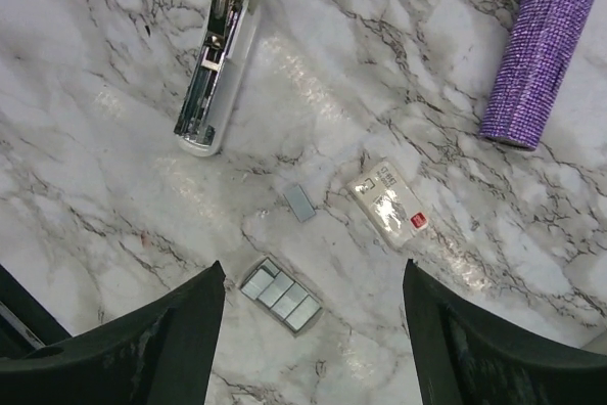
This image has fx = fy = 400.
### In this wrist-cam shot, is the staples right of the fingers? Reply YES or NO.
NO

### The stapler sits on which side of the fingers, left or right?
left

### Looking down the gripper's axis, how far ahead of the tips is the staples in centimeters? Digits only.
10.4

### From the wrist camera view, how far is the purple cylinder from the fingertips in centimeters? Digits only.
18.9

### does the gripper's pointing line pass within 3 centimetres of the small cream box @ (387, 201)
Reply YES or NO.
NO

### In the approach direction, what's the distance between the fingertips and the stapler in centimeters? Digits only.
14.3

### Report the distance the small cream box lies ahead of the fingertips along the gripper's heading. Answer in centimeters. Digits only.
9.6

